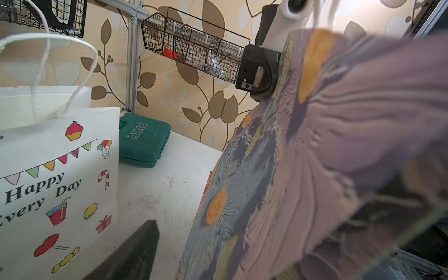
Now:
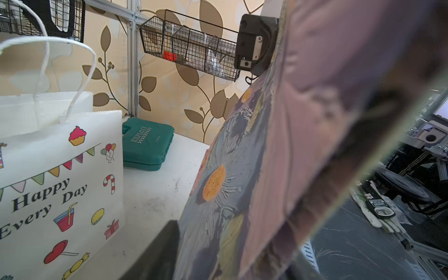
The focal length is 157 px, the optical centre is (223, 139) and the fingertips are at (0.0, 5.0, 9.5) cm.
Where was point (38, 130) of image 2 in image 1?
[35, 124]
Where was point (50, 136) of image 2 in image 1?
[47, 130]
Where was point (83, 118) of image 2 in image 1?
[81, 114]
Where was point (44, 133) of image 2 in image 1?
[41, 127]
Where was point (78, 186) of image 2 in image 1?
[72, 181]
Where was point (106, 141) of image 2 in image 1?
[103, 137]
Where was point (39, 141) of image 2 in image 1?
[36, 135]
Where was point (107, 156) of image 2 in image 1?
[103, 152]
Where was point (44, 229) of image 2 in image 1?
[36, 222]
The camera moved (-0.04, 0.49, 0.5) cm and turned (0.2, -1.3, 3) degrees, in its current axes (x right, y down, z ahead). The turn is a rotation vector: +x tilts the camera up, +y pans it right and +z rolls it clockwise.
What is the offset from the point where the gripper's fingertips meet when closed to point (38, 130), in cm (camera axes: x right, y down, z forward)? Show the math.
In image 1: (35, 124)
Lens distortion: small
Without the rotation = (35, 124) rotated by (-0.2, 1.3, -3) degrees = (43, 134)
Parallax in x = 43 - 38 = 5 px, too small to triangulate
Depth by eye ≈ 16.8 cm
Right of the camera = (x - centre x) · depth / focal length = (38 - 223) · 16.8 / 157 = -19.8 cm
Down from the camera = (y - centre y) · depth / focal length = (130 - 139) · 16.8 / 157 = -1.0 cm
From the fingertips = (right, down, depth) - fingertips = (-19.8, -1.0, 16.8) - (0.0, 5.0, 9.5) = (-19.8, -6.0, 7.3) cm
Between the fingers? no
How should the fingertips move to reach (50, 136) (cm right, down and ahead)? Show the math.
In image 1: (47, 130)
Lens distortion: small
Without the rotation = (47, 130) rotated by (-0.2, 1.3, -3) degrees = (55, 140)
Parallax in x = 55 - 50 = 5 px, too small to triangulate
Depth by eye ≈ 17.9 cm
Right of the camera = (x - centre x) · depth / focal length = (50 - 223) · 17.9 / 157 = -19.7 cm
Down from the camera = (y - centre y) · depth / focal length = (136 - 139) · 17.9 / 157 = -0.3 cm
From the fingertips = (right, down, depth) - fingertips = (-19.7, -0.3, 17.9) - (0.0, 5.0, 9.5) = (-19.7, -5.3, 8.4) cm
Between the fingers? no
